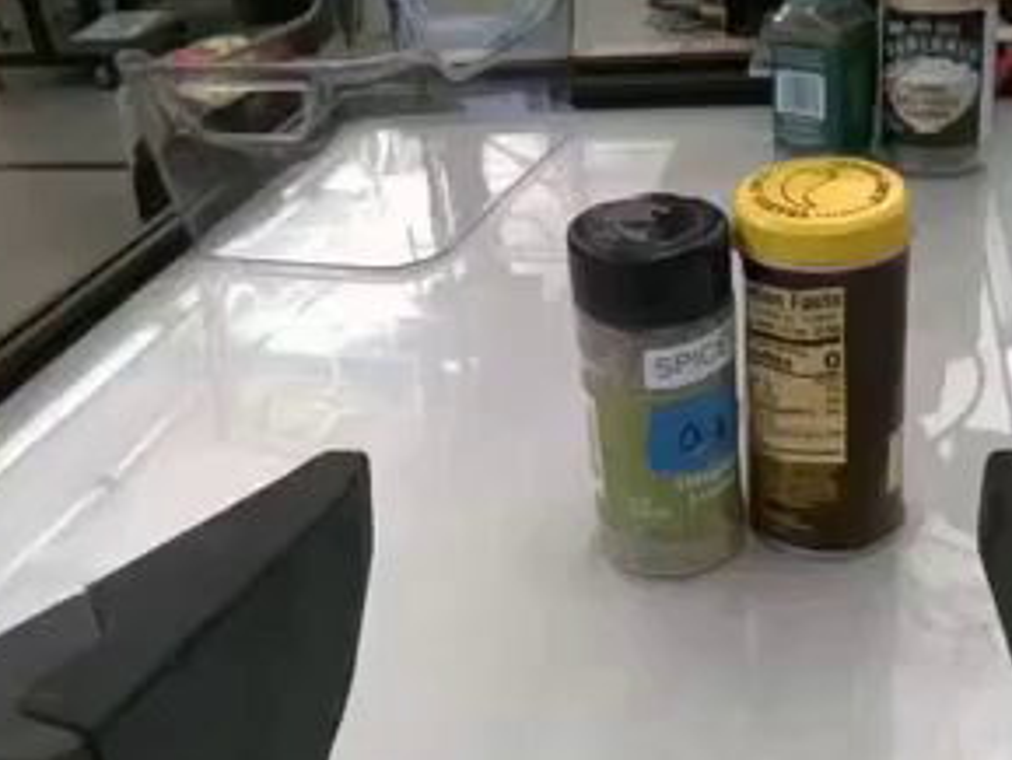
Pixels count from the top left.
Check the length of the yellow-lidded jar near 821,211. Measure in mm. Return JSON. -> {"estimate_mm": 115}
In terms of distance to the camera, which is greater: the yellow-lidded jar near 821,211 or the green-lidded jar near 821,29? Return JSON. -> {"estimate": "green-lidded jar"}
Any idea how wide the yellow-lidded jar near 821,211 is, in mm? Return JSON. -> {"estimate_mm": 43}
